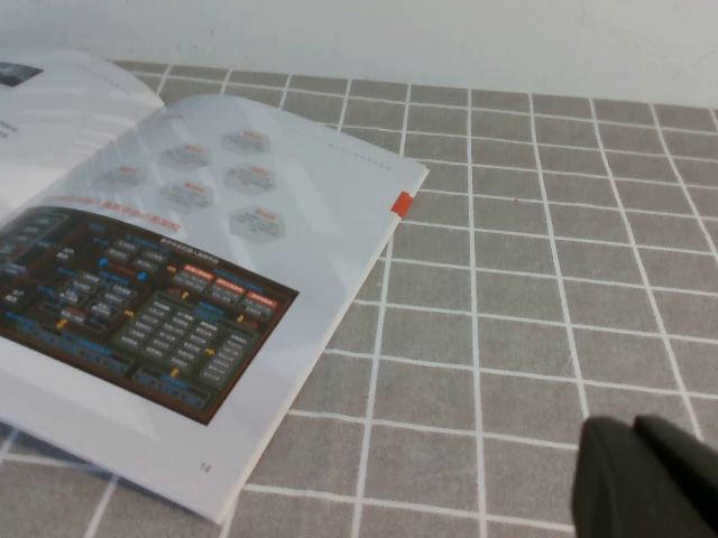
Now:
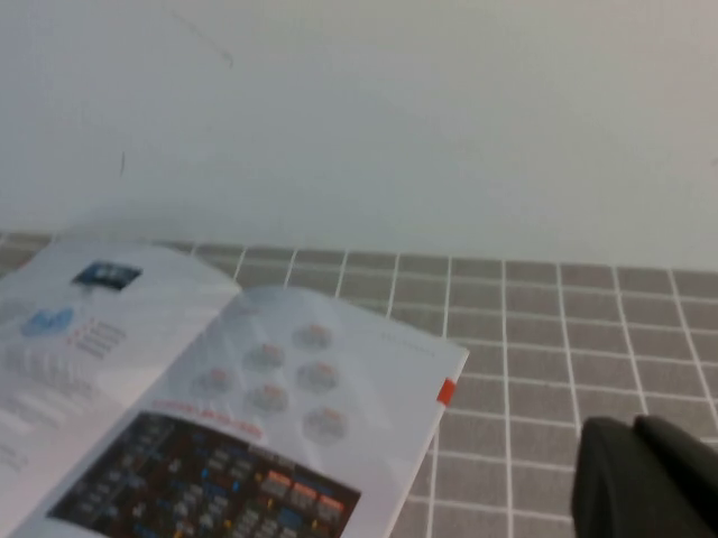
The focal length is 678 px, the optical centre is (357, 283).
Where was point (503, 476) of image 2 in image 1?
[466, 282]
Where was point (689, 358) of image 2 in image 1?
[673, 180]
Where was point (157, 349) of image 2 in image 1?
[55, 150]
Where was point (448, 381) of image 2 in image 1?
[404, 194]
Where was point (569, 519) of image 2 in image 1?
[542, 323]
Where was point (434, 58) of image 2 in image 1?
out of view
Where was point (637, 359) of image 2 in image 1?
[617, 180]
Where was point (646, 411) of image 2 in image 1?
[628, 228]
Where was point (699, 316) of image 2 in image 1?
[682, 145]
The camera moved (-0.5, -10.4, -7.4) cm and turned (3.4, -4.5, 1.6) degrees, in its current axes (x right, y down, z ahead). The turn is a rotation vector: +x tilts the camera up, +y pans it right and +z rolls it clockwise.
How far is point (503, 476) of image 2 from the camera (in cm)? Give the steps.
Same point in image 1: (466, 282)
Lens distortion: small
Without the rotation = (466, 282) rotated by (-3.4, 4.5, -1.6) degrees = (522, 319)
Shift in y = 319 − 476 = -157 px
Pixels from centre = 319 − 283 = 36 px
Depth = (focal length × move down − pixels from centre × move ahead) / shift = (678 × (-10.4) − 36 × (-7.4)) / (-157) = (-7051.2 − (-266.4)) / (-157) = -6784.8 / (-157) = 43.2 cm
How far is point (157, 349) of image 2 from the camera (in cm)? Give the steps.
Same point in image 1: (55, 150)
Lens distortion: small
Without the rotation = (55, 150) rotated by (-3.4, 4.5, -1.6) degrees = (116, 202)
Shift in y = 202 − 349 = -147 px
Pixels from centre = 202 − 283 = -81 px
Depth = (focal length × move down − pixels from centre × move ahead) / shift = (678 × (-10.4) − (-81) × (-7.4)) / (-147) = (-7051.2 − 599.4) / (-147) = -7650.6 / (-147) = 52.0 cm
